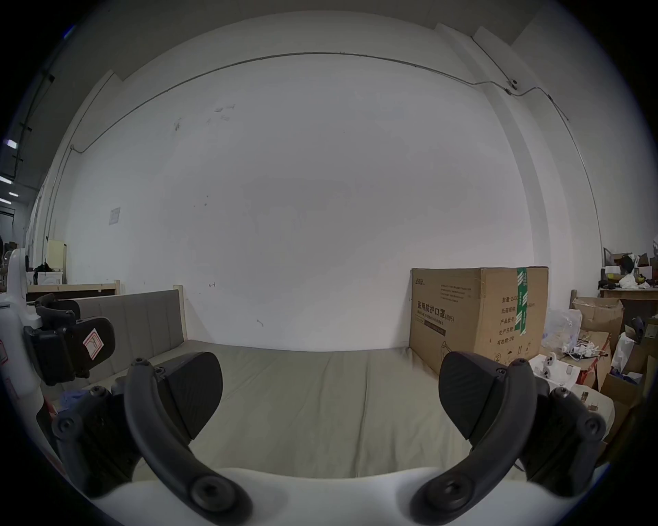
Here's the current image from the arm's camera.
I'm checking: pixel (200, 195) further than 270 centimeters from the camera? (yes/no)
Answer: no
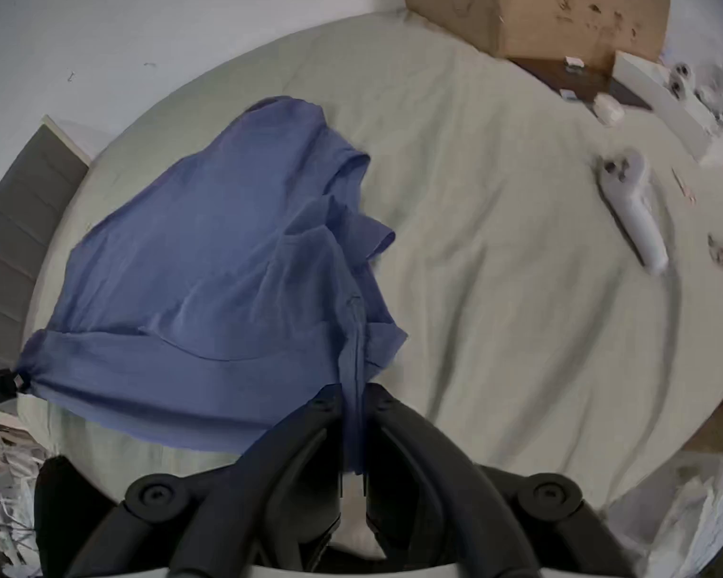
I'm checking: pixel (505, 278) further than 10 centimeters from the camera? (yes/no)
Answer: yes
